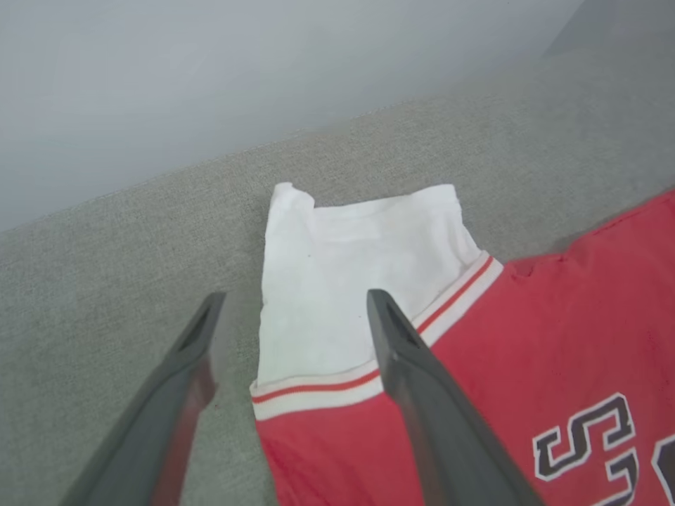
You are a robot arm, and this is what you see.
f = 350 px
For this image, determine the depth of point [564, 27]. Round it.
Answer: It's 47cm away.
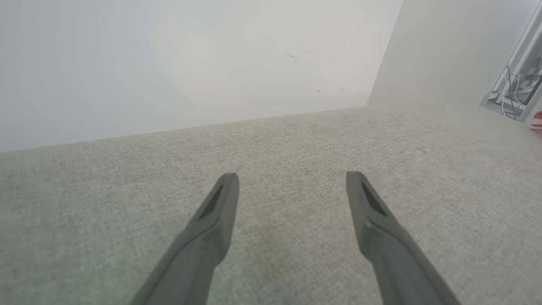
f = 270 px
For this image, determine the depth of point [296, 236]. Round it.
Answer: It's 13cm away.
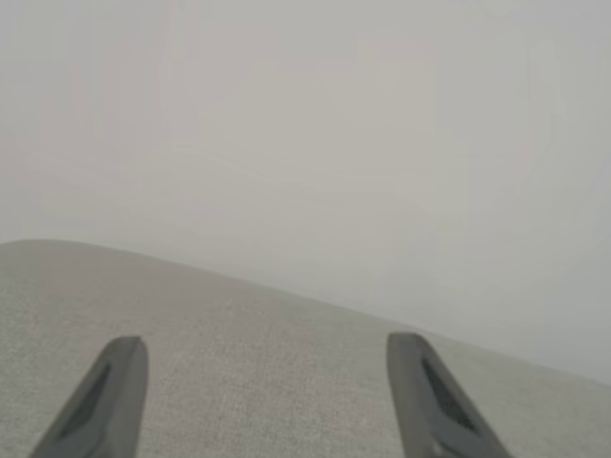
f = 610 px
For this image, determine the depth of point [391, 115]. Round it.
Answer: It's 63cm away.
